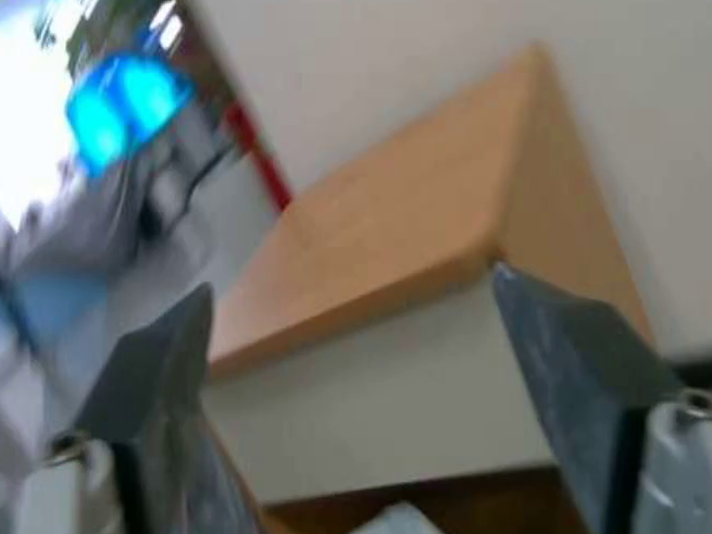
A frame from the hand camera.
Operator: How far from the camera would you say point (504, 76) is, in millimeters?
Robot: 608 mm
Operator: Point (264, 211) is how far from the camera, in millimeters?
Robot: 1224 mm
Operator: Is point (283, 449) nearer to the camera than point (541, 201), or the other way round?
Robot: point (541, 201)
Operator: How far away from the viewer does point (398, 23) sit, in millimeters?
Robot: 695 mm
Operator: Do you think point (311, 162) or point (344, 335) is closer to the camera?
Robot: point (344, 335)
